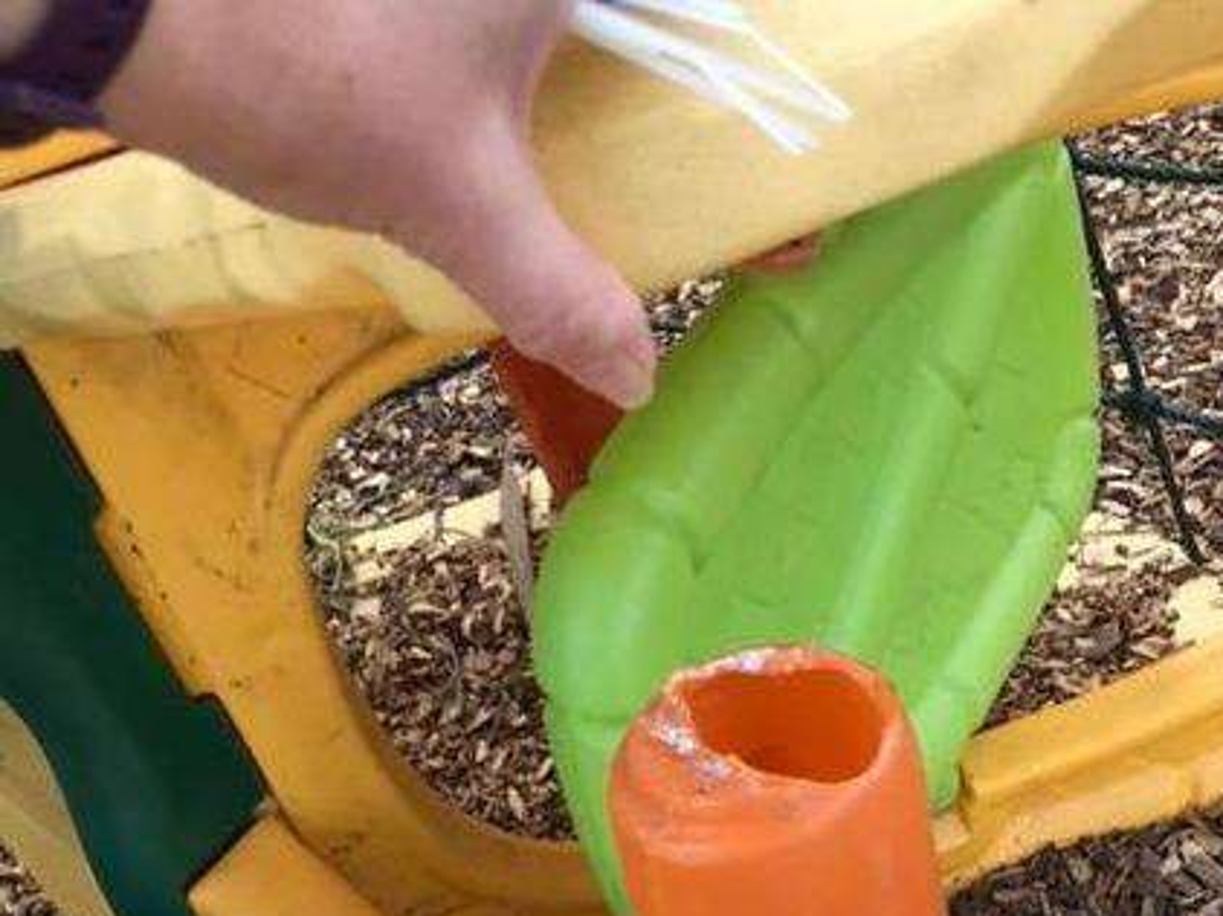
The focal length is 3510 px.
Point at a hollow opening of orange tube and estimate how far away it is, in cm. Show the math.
Position in the image: (789, 720)
Endpoints: (688, 705), (882, 737)
Apparent size = sqrt((882 - 688)^2 + (737 - 705)^2) = 197 px
True size ≈ 6.6 cm
Distance from the camera = focal length * true size / apparent size = 3510 * 6.6 / 197 = 117.6 cm
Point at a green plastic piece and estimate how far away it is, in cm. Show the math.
Position in the image: (844, 479)
Endpoints: (560, 758), (1082, 242)
Apparent size = sqrt((1082 - 560)^2 + (758 - 242)^2) = 734 px
True size ≈ 33.0 cm
Distance from the camera = focal length * true size / apparent size = 3510 * 33.0 / 734 = 157.8 cm
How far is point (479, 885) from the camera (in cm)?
188.5
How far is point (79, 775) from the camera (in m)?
1.799
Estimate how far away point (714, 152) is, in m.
1.232
